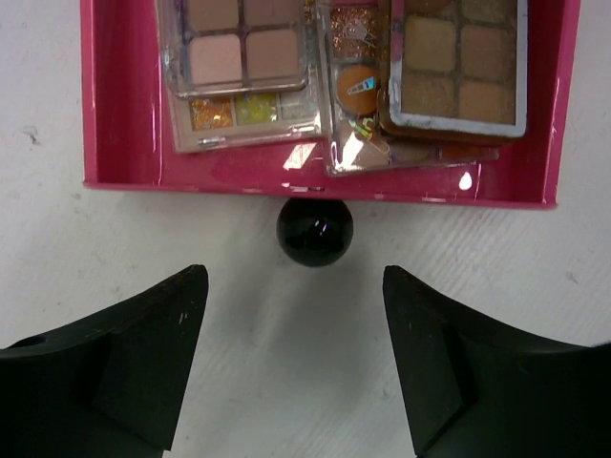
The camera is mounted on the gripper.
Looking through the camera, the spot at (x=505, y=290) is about seventeen centimetres away.
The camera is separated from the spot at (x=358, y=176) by sixteen centimetres.
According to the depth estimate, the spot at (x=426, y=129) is twelve centimetres from the camera.
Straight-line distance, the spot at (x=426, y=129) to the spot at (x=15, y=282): twenty centimetres.
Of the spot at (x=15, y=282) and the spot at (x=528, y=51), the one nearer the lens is the spot at (x=528, y=51).
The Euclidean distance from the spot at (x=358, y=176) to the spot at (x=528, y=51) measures eight centimetres.
